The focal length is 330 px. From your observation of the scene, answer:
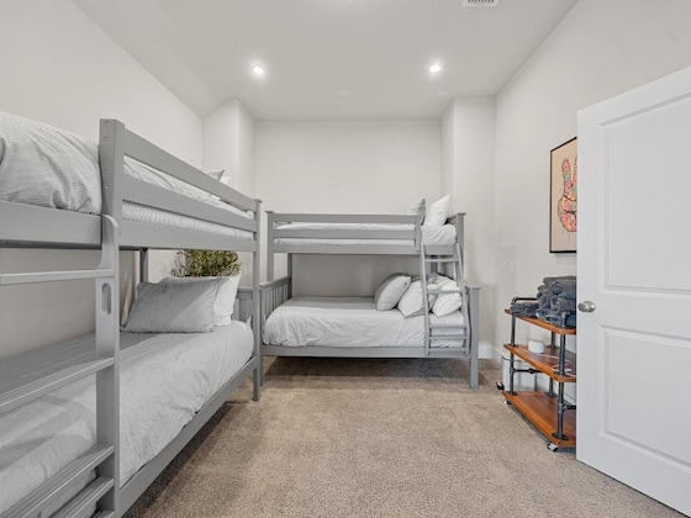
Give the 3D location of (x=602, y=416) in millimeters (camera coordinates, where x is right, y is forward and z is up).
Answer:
(1337, 1764, -819)

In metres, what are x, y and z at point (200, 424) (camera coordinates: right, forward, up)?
(-0.73, 1.66, -0.83)

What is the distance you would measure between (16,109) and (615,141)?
10.3 ft

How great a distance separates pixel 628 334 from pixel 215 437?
232 cm

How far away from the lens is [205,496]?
4.99 feet

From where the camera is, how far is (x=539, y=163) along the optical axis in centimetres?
279

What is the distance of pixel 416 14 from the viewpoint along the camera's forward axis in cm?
239

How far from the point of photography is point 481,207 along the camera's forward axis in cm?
361

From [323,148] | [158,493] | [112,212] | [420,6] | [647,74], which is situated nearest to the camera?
[112,212]

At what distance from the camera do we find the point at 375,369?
10.6 ft

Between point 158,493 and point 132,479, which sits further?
point 158,493

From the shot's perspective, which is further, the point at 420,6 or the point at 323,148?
the point at 323,148

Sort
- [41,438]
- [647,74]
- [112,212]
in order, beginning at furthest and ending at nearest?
[647,74] → [112,212] → [41,438]

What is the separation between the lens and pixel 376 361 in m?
3.45

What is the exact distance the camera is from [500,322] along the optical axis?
11.4ft

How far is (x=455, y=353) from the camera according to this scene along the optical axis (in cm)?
284

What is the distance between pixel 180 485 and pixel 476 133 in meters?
3.86

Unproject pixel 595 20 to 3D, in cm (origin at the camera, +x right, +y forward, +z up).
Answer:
(159, 215, 152)

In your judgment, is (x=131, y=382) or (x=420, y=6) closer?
(x=131, y=382)

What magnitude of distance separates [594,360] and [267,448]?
72.8 inches

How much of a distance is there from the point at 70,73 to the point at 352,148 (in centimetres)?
281

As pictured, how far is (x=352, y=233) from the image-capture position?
310 centimetres

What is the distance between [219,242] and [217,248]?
45 millimetres
